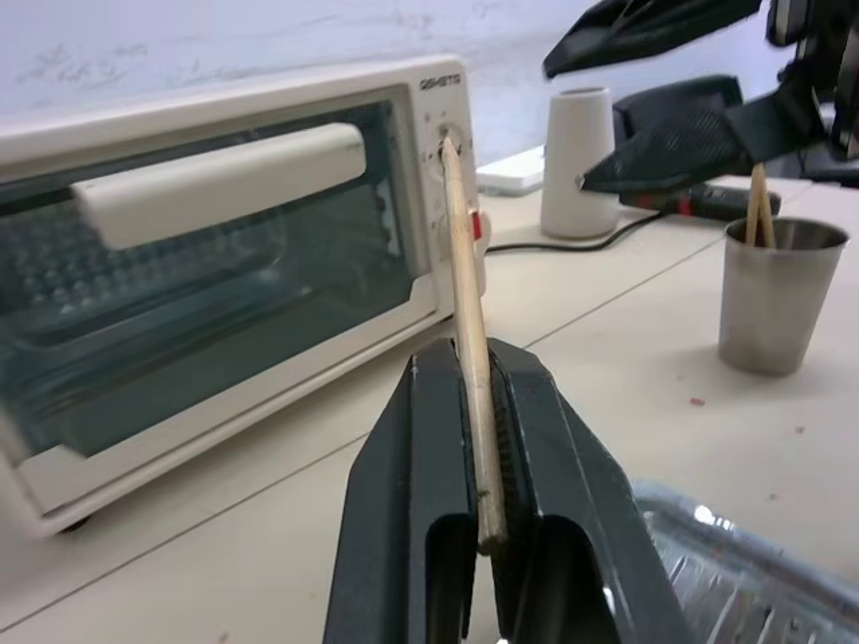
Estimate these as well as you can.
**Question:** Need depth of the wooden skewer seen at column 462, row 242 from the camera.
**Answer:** It's 11.8 cm away.

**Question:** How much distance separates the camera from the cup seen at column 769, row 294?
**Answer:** Close to 29.6 cm.

